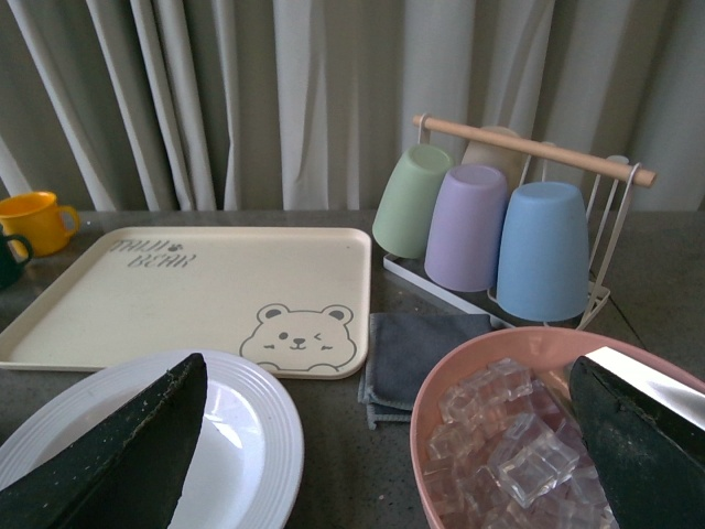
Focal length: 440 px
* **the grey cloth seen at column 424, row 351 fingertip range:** 31.8 centimetres.
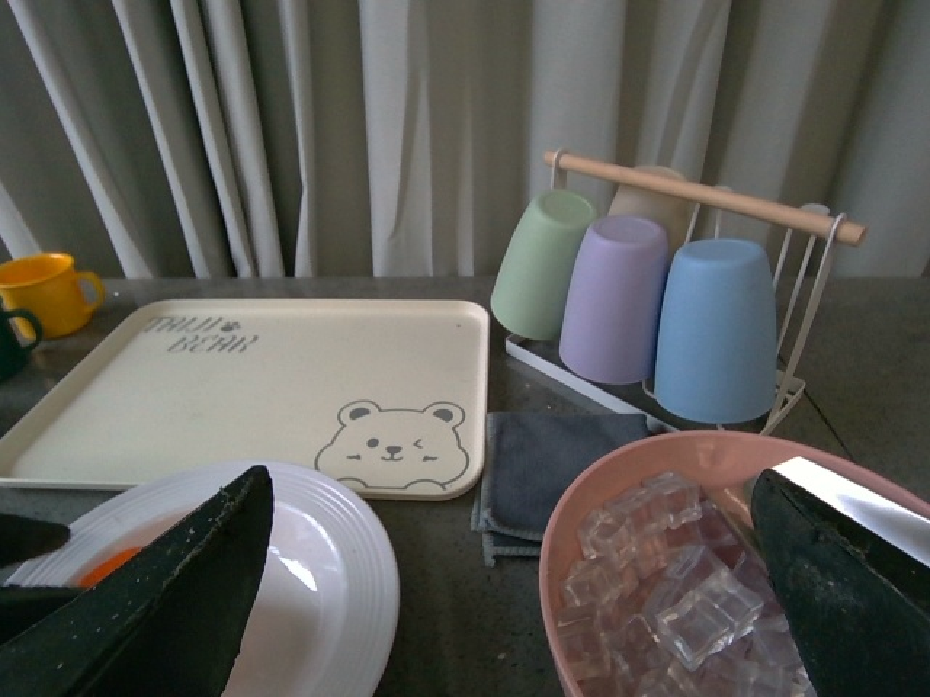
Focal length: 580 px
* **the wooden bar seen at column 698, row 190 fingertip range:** 37.4 centimetres.
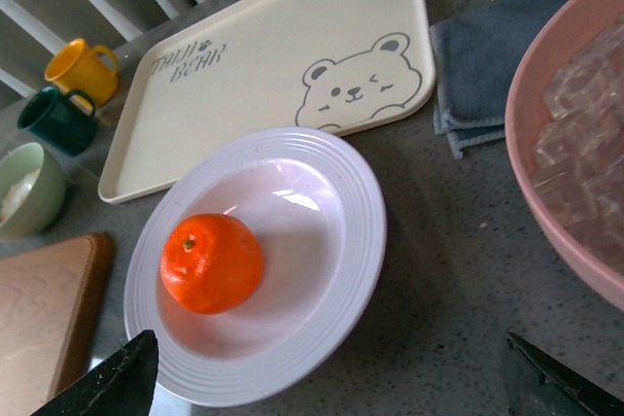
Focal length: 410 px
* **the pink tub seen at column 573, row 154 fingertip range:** 16.3 centimetres.
